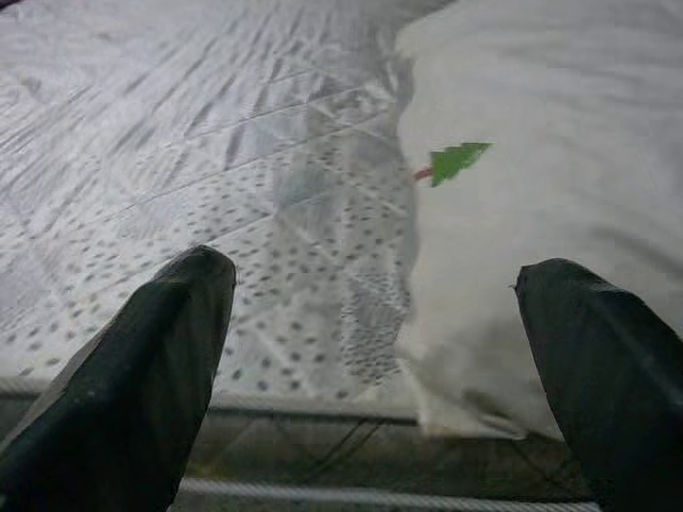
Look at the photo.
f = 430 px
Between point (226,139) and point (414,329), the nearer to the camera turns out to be point (414,329).
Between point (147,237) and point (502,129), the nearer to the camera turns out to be point (502,129).
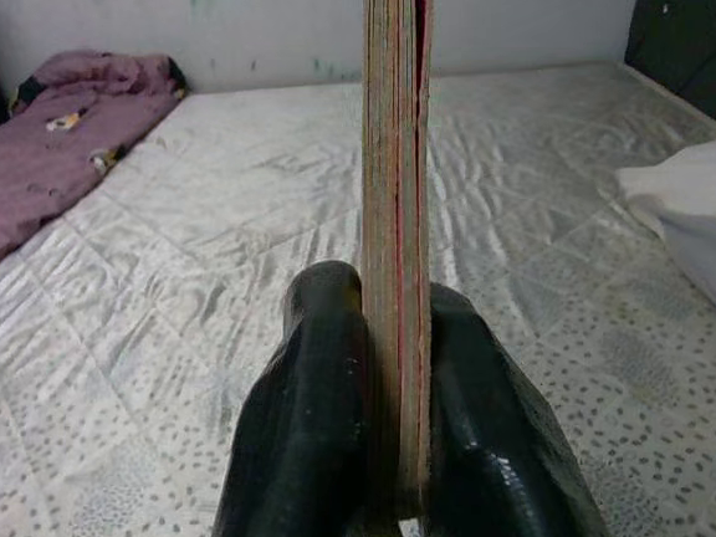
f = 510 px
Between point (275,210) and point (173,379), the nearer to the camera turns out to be point (173,379).
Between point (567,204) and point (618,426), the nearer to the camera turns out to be point (618,426).
